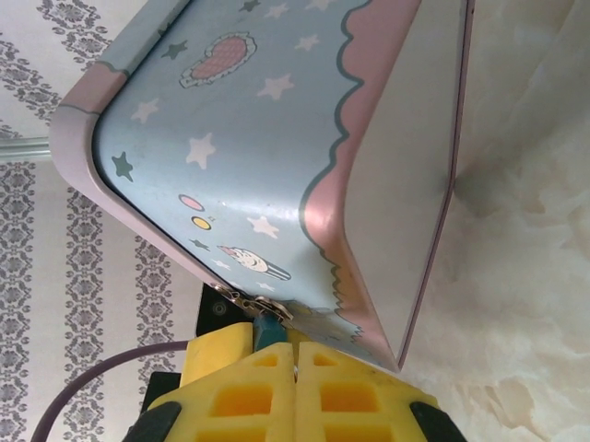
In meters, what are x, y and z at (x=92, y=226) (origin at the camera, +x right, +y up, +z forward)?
(-0.422, -0.004, 0.750)

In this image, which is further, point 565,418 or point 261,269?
point 565,418

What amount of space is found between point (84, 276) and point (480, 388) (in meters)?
0.739

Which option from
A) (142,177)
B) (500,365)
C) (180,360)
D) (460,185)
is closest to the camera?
(142,177)

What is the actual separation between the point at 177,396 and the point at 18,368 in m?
0.820

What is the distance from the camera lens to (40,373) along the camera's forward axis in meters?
0.677

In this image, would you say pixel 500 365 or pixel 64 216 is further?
pixel 64 216

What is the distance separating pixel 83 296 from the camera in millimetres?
717

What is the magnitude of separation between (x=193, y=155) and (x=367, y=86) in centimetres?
3.4

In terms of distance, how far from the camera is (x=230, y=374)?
74 mm

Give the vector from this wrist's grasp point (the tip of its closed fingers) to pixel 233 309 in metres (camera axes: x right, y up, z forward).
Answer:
(-0.036, -0.014, 0.116)

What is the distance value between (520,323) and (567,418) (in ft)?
0.141

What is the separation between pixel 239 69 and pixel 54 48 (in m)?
0.610

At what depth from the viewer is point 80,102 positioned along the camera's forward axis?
7.9 cm

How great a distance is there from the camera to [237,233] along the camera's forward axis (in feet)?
0.253

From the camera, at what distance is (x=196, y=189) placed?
0.070 metres

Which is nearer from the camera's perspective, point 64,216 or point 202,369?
point 202,369

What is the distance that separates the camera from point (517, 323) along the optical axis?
0.184 m

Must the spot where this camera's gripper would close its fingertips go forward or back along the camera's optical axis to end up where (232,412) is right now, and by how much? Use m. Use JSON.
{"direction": "back", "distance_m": 0.020}

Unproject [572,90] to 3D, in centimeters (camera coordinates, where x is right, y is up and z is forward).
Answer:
(11.0, 5.3, 14.2)

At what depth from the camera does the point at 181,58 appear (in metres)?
0.082

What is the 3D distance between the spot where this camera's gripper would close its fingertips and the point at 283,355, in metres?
0.013

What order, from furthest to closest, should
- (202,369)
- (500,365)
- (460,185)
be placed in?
(460,185) → (500,365) → (202,369)

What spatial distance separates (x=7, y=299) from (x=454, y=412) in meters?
0.806

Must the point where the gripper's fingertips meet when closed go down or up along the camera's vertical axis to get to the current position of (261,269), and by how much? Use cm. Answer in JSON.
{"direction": "up", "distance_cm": 2.4}

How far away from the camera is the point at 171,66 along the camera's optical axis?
8.1 cm

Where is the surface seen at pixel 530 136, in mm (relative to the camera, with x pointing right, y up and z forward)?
(108, 40, 164)
